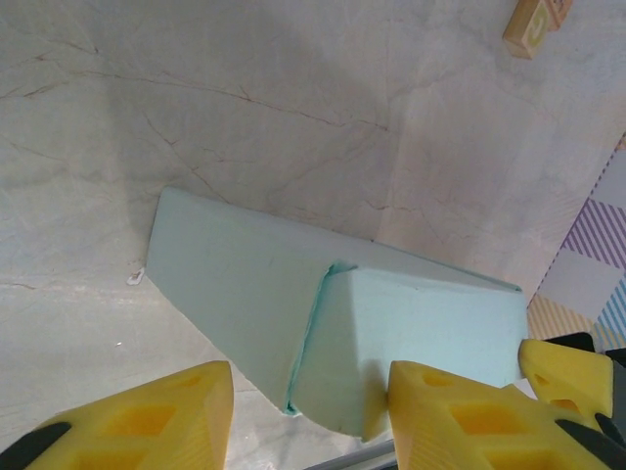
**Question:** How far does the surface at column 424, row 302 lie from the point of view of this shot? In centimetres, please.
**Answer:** 11.6 cm

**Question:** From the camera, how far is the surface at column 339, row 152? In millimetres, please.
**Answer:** 216 mm

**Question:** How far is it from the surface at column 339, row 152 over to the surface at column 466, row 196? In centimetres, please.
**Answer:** 16.2 cm

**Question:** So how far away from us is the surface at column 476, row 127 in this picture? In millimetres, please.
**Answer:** 296 mm

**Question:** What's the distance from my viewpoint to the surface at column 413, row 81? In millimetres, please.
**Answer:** 231 mm

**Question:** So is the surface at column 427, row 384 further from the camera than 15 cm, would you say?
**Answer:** nope

